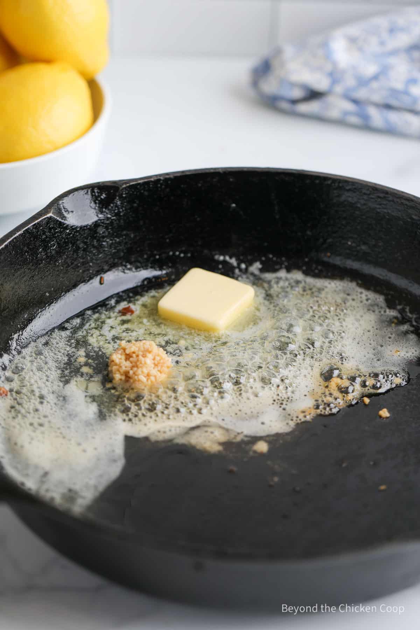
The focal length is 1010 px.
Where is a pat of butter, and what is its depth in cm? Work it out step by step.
Pixel: (205, 301)
Opposite edges: (157, 305), (253, 296)
Apparent size = √((253 − 157)² + (305 − 296)²) = 96 px
Physical size ≈ 4.3 cm
Depth = focal length × physical size / apparent size = 1010 × 4.3 / 96 = 45.2 cm
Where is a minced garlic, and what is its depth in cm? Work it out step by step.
Pixel: (138, 365)
Opposite edges: (109, 367), (170, 362)
Apparent size = √((170 − 109)² + (367 − 362)²) = 61 px
Physical size ≈ 2.6 cm
Depth = focal length × physical size / apparent size = 1010 × 2.6 / 61 = 43.0 cm
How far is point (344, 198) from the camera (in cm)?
48.7
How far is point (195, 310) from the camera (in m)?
0.453
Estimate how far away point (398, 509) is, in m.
0.375
